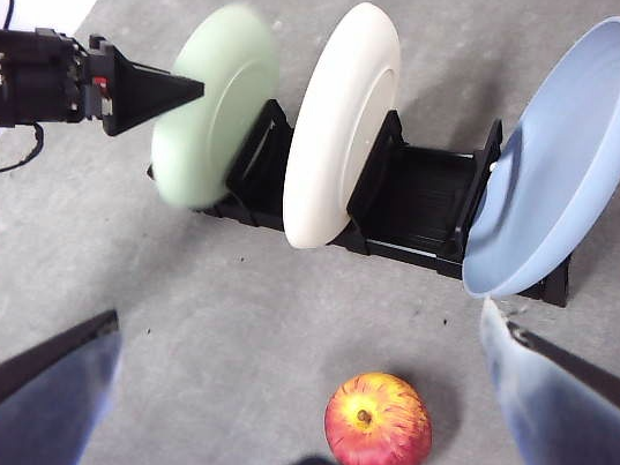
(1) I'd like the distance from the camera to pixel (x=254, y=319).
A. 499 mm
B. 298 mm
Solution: A.
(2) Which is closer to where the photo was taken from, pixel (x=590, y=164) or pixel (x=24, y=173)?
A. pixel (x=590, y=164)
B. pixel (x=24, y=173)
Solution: A.
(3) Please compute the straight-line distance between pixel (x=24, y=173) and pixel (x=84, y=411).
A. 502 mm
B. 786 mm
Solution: B.
